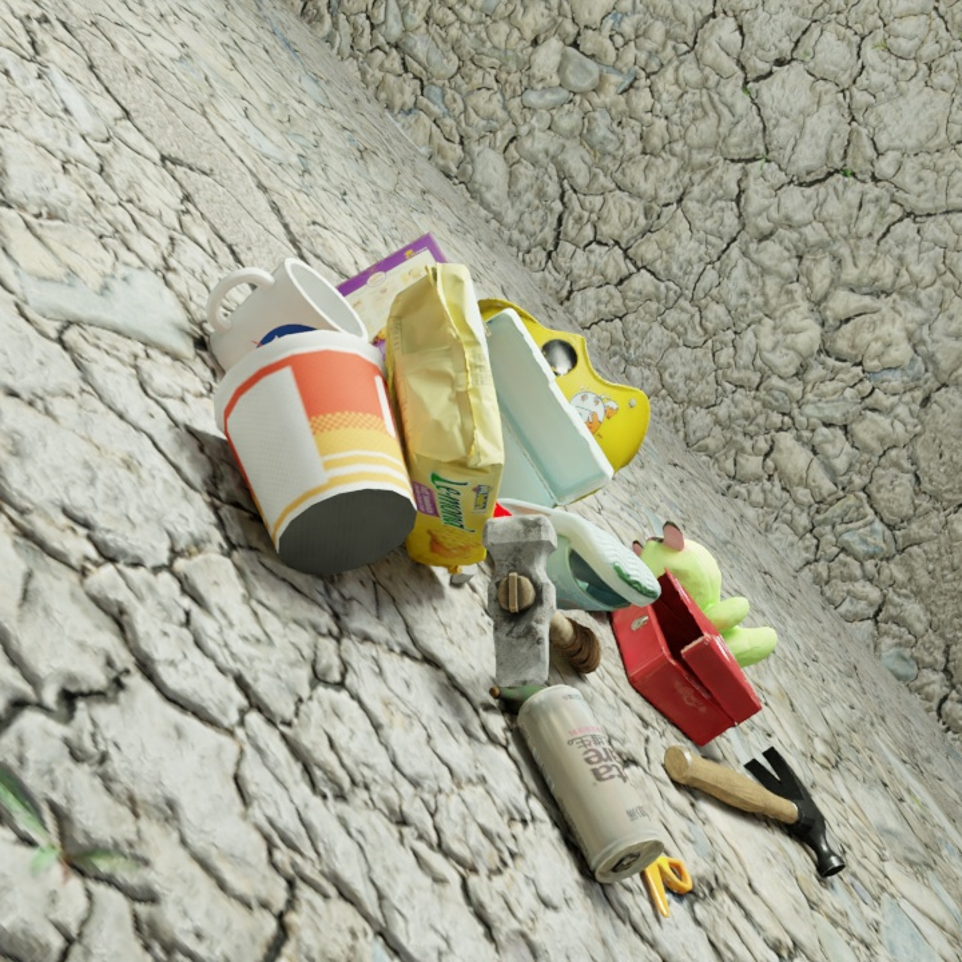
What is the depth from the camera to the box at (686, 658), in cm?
129.4
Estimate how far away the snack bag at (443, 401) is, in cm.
92.5
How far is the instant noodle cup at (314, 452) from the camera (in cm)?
82.4
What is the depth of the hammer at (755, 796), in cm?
122.2
